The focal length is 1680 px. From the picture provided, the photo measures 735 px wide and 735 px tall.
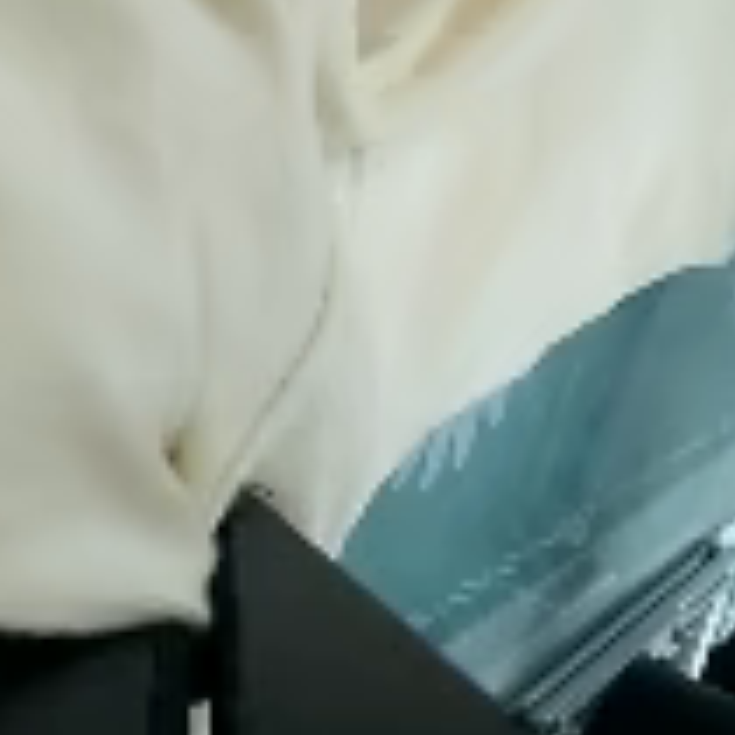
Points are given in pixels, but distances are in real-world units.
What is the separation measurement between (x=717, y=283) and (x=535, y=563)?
144 mm

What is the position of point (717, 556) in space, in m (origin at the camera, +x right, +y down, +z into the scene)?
(0.170, 0.092, 0.848)

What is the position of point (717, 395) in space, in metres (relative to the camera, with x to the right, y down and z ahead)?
(0.148, 0.012, 0.730)

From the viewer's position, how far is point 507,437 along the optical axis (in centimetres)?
52.1

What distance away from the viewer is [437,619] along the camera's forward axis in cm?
52.6

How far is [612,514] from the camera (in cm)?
65.4

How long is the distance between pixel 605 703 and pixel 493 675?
0.126 metres

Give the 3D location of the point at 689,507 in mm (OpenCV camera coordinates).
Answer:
(141, 61, 760)

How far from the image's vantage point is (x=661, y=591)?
76.9 centimetres

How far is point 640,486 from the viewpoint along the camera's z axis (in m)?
0.677

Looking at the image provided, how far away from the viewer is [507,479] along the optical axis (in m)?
0.535

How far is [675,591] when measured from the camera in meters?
0.791

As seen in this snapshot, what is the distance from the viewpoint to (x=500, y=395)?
1.647ft

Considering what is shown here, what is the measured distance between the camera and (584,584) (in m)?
0.658
